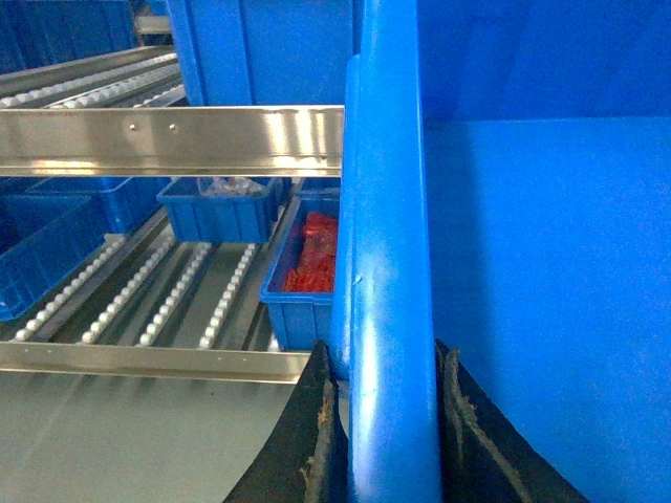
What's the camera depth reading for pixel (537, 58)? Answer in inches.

9.4 inches

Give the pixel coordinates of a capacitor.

No capacitor in view, so I can't say.

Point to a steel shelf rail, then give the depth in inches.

(169, 137), 22.7 inches

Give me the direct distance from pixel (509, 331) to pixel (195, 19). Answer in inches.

21.6 inches

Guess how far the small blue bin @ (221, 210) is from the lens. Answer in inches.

49.5 inches

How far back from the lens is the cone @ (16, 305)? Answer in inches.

I don't see a cone.

